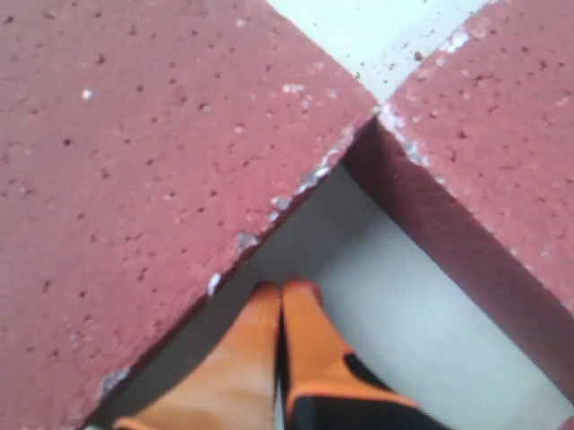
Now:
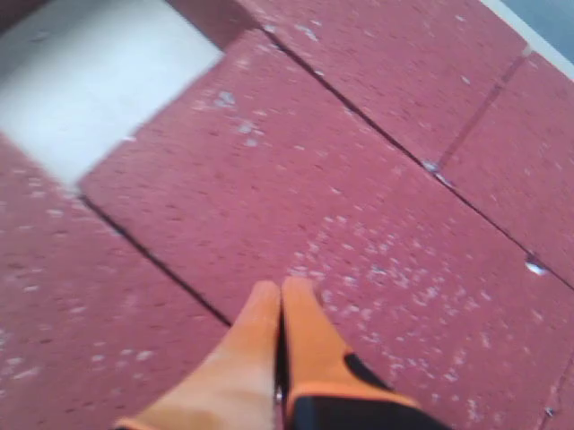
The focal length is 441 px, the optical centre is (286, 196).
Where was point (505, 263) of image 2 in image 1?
out of view
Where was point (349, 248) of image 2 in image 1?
out of view
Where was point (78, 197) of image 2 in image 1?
out of view
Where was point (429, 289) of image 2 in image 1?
out of view
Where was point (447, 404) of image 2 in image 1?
out of view
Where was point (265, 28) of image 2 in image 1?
out of view
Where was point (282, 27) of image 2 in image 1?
out of view
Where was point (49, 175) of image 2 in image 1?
out of view
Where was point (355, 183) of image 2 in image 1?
out of view
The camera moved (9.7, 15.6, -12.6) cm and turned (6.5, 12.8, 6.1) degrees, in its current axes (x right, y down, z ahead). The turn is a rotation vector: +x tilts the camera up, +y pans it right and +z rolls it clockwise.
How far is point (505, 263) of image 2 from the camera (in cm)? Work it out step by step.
In image 1: out of view, so can't triangulate
Estimated depth ≈ 22.5 cm
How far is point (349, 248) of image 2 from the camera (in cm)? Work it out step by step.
In image 1: out of view, so can't triangulate
Estimated depth ≈ 20.8 cm
